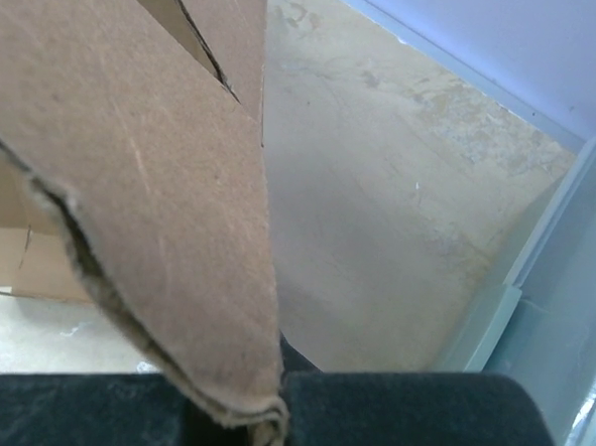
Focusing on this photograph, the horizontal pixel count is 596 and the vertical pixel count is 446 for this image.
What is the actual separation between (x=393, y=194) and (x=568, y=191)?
0.157m

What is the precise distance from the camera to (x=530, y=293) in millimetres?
293

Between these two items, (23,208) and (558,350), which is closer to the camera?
(558,350)

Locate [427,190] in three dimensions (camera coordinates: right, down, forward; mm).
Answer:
(130, -33, 461)

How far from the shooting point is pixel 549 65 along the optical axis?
1.580 feet

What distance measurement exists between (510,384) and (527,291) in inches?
11.46

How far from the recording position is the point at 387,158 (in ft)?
1.543

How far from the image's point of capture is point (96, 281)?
0.055m

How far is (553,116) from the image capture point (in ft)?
1.672

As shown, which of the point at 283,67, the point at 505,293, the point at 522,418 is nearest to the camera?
the point at 522,418

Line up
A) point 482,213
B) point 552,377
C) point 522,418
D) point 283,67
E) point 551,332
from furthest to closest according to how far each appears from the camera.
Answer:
point 283,67 > point 482,213 > point 551,332 > point 552,377 > point 522,418

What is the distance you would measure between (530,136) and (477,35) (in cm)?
12.7

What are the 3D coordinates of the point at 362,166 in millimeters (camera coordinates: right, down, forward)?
(65, -59, 465)

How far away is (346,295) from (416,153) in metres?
0.172

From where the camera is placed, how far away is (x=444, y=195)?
1.510 feet

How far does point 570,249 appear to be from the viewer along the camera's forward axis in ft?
1.025

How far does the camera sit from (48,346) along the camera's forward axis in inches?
14.79

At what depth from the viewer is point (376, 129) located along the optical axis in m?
0.482

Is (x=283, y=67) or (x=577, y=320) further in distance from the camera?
(x=283, y=67)

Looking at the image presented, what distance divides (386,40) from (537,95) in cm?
17.7

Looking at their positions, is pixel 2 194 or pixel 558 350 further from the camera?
pixel 2 194

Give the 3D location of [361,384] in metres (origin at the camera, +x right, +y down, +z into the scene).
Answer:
(0.005, 0.013, 0.036)

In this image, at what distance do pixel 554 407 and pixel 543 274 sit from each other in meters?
0.111
